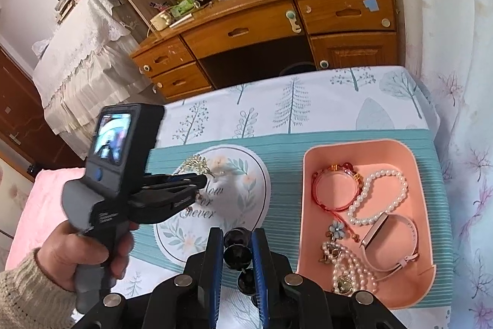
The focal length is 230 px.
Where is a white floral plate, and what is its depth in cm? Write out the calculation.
Position in the image: (234, 196)
Endpoints: (183, 265), (252, 152)
Size in the image = sqrt((252 - 183)**2 + (265 - 152)**2) = 132 px
Real size ~ 19.9 cm
Depth = focal length * real size / size in the image = 230 * 19.9 / 132 = 34.7 cm
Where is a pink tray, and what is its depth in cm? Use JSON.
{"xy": [402, 290], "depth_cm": 16.8}
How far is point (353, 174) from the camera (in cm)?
25.7
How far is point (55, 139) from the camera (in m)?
2.48
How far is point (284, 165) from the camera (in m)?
0.32
